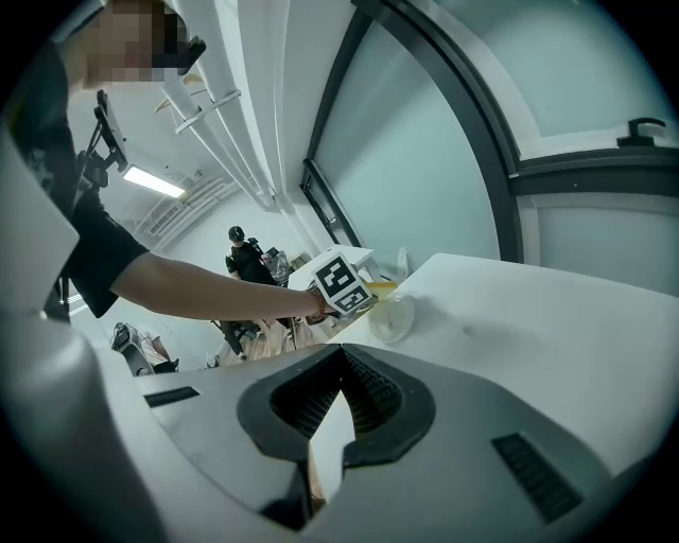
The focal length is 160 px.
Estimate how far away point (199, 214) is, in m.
2.769
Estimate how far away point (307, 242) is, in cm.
332.1
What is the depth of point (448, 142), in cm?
47.1
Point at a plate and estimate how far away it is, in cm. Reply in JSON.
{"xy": [393, 317], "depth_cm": 39.0}
